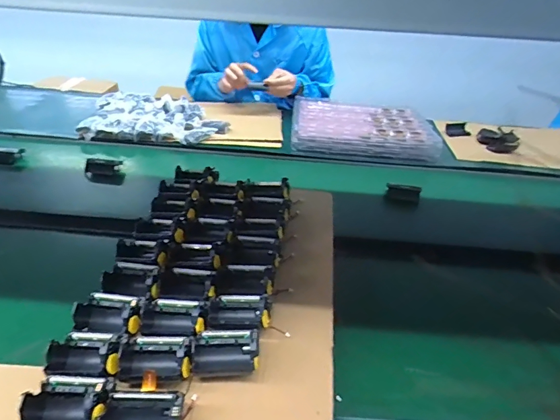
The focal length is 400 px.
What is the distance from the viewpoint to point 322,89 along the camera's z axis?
1355mm

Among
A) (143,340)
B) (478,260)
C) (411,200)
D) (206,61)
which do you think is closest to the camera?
(143,340)

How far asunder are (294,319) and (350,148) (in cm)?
57.3

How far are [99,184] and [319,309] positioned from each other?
620 millimetres

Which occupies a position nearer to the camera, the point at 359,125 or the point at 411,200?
the point at 411,200

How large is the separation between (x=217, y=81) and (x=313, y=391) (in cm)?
105.0

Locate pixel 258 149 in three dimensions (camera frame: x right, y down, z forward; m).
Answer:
(-0.053, -0.150, 0.989)

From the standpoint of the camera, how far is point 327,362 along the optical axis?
0.455 meters

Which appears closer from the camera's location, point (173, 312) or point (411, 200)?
point (173, 312)

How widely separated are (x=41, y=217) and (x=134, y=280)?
347mm

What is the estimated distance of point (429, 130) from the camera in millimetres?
1035

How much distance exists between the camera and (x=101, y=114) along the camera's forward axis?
105.6cm

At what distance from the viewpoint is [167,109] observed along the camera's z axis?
3.687ft

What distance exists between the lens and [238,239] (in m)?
0.590

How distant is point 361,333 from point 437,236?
17.42 inches

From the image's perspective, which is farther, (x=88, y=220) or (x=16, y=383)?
(x=88, y=220)

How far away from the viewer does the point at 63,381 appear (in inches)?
15.32

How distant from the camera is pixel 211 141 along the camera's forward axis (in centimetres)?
99.3

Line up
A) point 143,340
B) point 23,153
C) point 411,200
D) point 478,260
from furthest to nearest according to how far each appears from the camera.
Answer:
1. point 23,153
2. point 411,200
3. point 478,260
4. point 143,340

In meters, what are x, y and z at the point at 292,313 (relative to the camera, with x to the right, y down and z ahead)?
(0.016, 0.132, 0.507)

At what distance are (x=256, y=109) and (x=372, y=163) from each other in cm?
47.8

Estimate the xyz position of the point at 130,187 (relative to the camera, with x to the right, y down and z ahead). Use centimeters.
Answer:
(-33.5, -5.1, 89.4)

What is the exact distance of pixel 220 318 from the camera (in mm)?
490
